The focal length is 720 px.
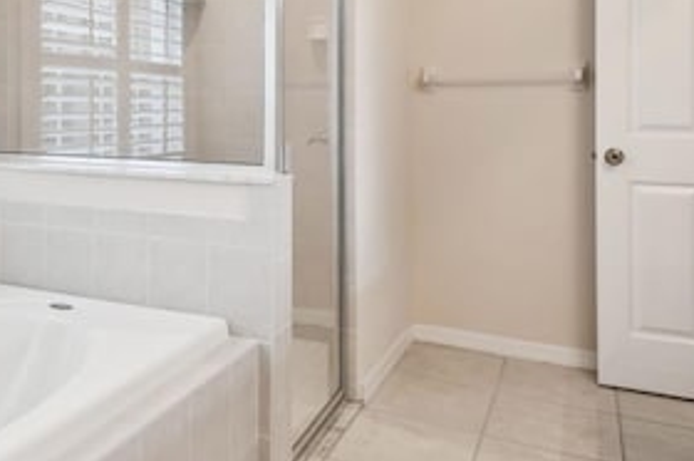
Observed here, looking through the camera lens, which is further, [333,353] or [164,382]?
[333,353]

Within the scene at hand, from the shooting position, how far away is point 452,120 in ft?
10.7

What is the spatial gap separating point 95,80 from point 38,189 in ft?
1.64

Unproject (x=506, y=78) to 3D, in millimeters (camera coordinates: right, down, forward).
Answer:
(652, -653, 3161)

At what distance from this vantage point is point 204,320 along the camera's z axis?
1.88 m

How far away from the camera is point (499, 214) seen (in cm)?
330

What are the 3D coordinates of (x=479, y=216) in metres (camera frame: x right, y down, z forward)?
(0.55, -0.08, 3.33)

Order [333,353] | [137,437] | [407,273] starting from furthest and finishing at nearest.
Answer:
1. [407,273]
2. [333,353]
3. [137,437]

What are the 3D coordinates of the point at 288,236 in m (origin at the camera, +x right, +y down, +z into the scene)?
(-0.16, 0.01, 1.97)

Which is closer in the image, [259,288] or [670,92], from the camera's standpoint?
[259,288]

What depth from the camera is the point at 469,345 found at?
3.42 m

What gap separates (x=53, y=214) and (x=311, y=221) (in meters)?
0.86

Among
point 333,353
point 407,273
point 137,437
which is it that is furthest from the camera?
point 407,273

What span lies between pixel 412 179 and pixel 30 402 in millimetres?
2005

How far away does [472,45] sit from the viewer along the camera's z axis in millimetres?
3196

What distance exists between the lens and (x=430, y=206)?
3377 millimetres

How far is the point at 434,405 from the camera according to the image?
2820 mm

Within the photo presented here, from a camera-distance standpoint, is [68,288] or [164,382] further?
[68,288]

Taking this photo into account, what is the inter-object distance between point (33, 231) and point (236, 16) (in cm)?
97

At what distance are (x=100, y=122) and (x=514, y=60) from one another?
1766 mm

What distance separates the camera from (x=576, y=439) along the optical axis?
2637 millimetres

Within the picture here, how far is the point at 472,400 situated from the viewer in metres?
2.89

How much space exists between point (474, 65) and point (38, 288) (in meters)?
2.03
